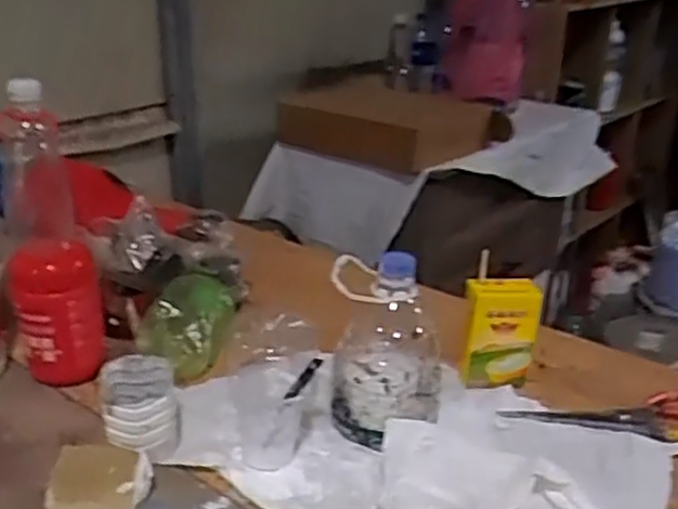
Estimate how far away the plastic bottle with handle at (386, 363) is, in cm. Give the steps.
Endpoints: (381, 257), (380, 448)
True size ≈ 17.1 cm
Size in the image = √((381 - 380)² + (448 - 257)²) = 191 px
Focal length ≈ 750 px
Depth = focal length × true size / size in the image = 750 × 17.1 / 191 = 67.1 cm
